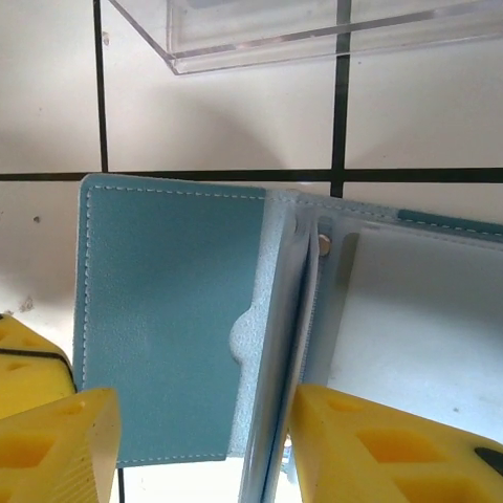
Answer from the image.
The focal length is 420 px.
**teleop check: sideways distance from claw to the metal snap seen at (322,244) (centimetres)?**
right: 3.8 cm

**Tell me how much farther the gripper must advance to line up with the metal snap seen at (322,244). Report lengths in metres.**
~0.050 m

